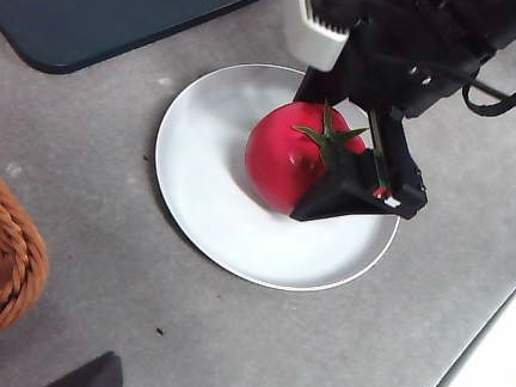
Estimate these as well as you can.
The tomato at (280, 155) to the left of the fingertips? Reply YES or NO.
YES
Would moving the gripper left take it toward the plate at (207, 197)? Reply YES or NO.
YES
After a forward step of 330 millimetres, would the gripper's fingertips sit short of the tomato at (280, 155)? Reply YES or NO.
NO
